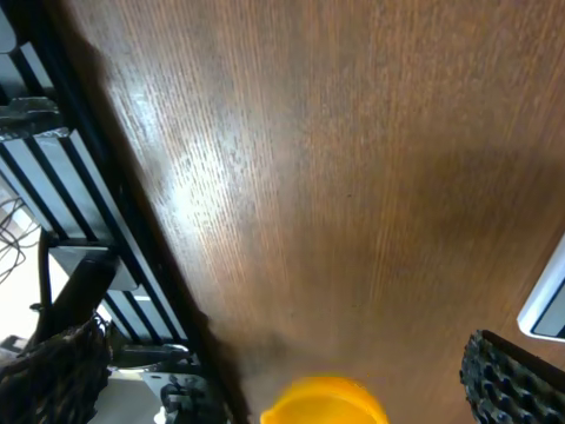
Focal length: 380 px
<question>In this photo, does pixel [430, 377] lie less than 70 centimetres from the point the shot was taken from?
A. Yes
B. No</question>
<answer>A</answer>
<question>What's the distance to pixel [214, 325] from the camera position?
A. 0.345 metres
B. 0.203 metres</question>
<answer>A</answer>
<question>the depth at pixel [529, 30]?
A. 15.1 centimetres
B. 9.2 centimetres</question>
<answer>A</answer>
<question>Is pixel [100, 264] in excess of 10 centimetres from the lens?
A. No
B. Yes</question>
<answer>B</answer>
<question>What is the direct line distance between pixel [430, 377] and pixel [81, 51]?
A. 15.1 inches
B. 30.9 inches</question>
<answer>A</answer>
